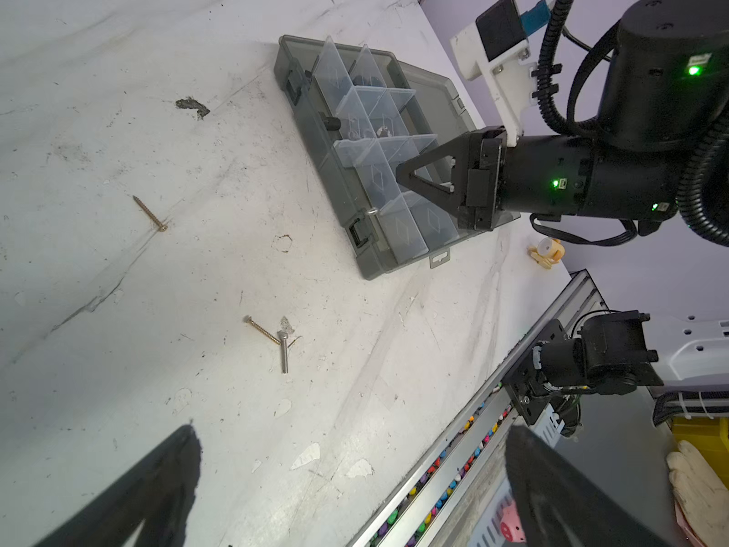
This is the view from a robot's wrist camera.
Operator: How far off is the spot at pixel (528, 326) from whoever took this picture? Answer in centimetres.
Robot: Approximately 52.0 cm.
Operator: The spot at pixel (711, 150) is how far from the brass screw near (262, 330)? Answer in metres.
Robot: Approximately 0.335 m.
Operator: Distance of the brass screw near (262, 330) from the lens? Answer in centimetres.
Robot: Approximately 29.2 cm.
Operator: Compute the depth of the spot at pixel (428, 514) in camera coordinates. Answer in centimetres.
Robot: Approximately 32.9 cm.
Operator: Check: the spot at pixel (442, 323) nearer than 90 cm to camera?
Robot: Yep.
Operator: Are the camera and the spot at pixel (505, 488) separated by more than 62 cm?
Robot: Nope.
